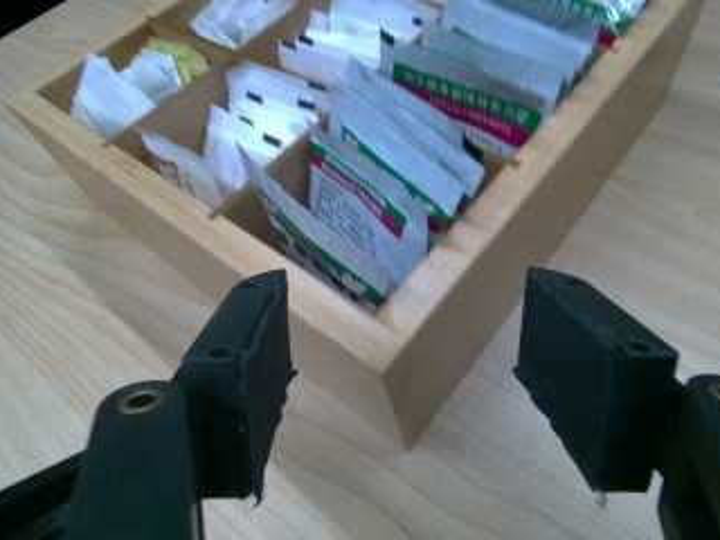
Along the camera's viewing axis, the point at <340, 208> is 6.8 in out.
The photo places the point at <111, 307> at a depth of 9.6 in.
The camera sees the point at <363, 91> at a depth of 6.4 in.
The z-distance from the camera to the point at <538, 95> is 6.1 in.
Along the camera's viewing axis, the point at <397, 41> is 6.8 in out.
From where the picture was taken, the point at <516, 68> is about 6.5 in away.
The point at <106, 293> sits 9.7 in from the camera.
